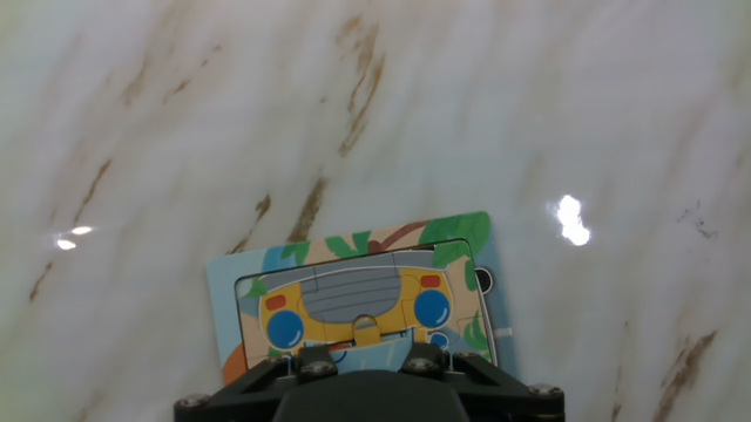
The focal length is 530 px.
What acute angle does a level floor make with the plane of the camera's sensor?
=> 3 deg
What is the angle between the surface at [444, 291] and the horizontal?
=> 1 deg
